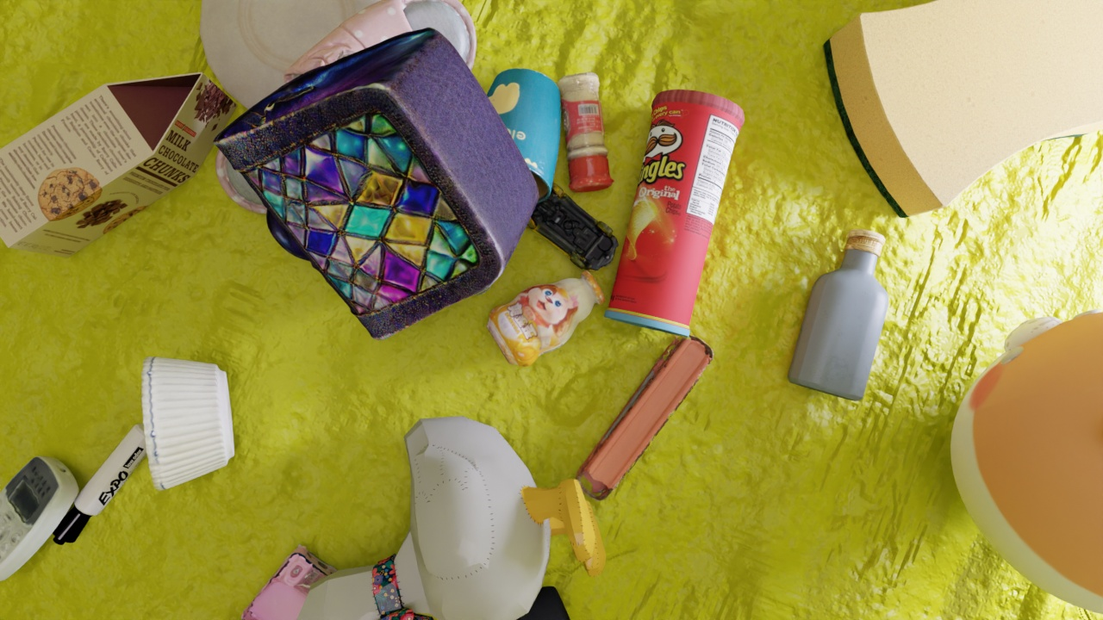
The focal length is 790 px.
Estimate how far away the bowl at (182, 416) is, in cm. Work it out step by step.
Endpoints: (168, 357), (168, 488)
Actual size ≈ 11.4 cm
Size in the image = 488 - 357 = 131 px
Depth = focal length × actual size / size in the image = 790 × 11.4 / 131 = 68.7 cm
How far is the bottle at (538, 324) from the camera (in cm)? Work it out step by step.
Endpoints: (497, 345), (598, 284)
Actual size ≈ 11.0 cm
Size in the image = √((598 - 497)² + (345 - 284)²) = 118 px
Depth = focal length × actual size / size in the image = 790 × 11.0 / 118 = 73.6 cm
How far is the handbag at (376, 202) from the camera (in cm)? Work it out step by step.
Endpoints: (318, 67), (470, 296)
Actual size ≈ 22.6 cm
Size in the image = √((470 - 318)² + (296 - 67)²) = 275 px
Depth = focal length × actual size / size in the image = 790 × 22.6 / 275 = 64.9 cm
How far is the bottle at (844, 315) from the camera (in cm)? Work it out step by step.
Endpoints: (868, 230), (823, 392)
Actual size ≈ 16.4 cm
Size in the image = √((868 - 823)² + (392 - 230)²) = 168 px
Depth = focal length × actual size / size in the image = 790 × 16.4 / 168 = 77.1 cm
